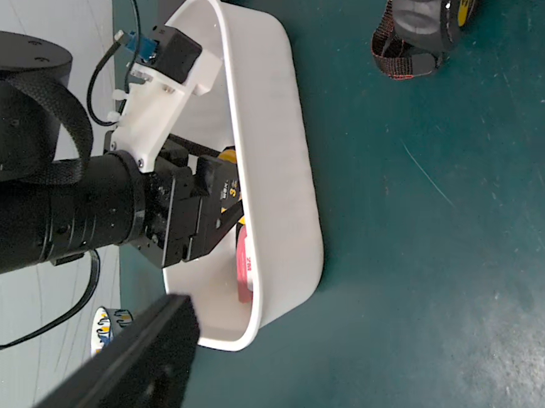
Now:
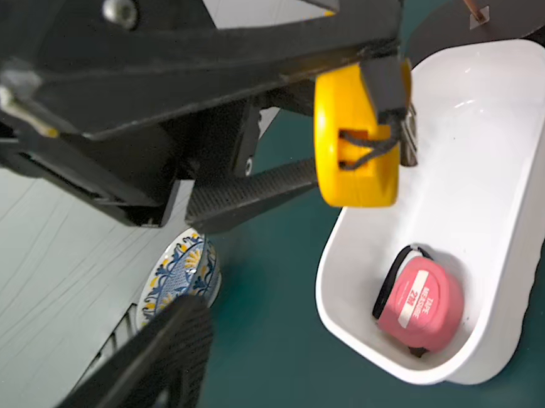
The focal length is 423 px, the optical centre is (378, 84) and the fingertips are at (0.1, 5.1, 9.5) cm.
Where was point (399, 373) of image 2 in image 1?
[230, 346]
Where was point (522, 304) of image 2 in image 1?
[312, 215]
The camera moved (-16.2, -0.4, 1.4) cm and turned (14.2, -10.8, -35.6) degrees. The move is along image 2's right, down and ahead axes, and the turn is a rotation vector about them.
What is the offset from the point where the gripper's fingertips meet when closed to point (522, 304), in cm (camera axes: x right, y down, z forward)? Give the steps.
In image 1: (312, 215)
Lens distortion: small
With the camera's turn undone = (312, 215) rotated by (-14.2, 10.8, 35.6) degrees = (284, 283)
Shift in x = 284 - 522 = -238 px
Pixels from centre = 284 - 378 = -94 px
Depth = (focal length * move right - pixels from centre * move ahead) / shift = (423 * (-16.2) - (-94) * 1.4) / (-238) = (-6852.6 - (-131.6)) / (-238) = -6721 / (-238) = 28.2 cm
Right of the camera: about 9.5 cm
Down from the camera: about 13.7 cm
From the fingertips = (right, down, depth) - fingertips = (9.5, 13.7, 28.2) - (0.1, 5.1, 9.5) = (9.4, 8.6, 18.7) cm
Between the fingers? no
